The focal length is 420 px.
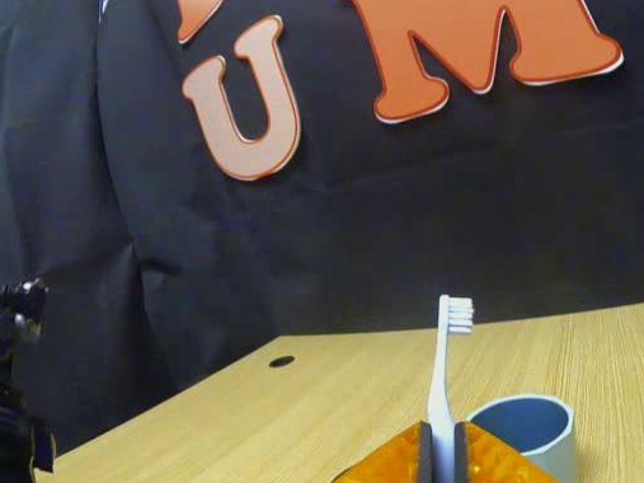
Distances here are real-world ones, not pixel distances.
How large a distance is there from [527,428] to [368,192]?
1.615 ft

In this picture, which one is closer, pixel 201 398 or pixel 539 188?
pixel 539 188

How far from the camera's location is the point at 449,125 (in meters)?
0.532

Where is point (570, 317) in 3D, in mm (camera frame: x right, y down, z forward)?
(371, 132, 524)

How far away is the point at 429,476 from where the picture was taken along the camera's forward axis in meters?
0.094

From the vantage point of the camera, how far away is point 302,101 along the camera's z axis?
0.649 metres

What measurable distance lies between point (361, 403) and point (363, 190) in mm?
373

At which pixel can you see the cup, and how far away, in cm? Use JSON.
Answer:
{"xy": [529, 427], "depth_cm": 22.9}

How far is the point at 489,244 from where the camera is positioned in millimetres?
576

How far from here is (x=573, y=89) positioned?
41.2cm

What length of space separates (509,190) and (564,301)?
22.1cm

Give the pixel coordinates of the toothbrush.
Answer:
[442,403]

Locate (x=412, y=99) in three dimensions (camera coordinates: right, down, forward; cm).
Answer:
(11.8, -23.1, 54.2)

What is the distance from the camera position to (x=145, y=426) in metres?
0.568

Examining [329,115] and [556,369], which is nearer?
[556,369]

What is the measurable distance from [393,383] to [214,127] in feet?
2.099

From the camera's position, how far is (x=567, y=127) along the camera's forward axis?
0.439 metres

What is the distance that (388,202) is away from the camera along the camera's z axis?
644mm

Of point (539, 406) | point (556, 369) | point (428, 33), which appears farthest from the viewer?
point (428, 33)
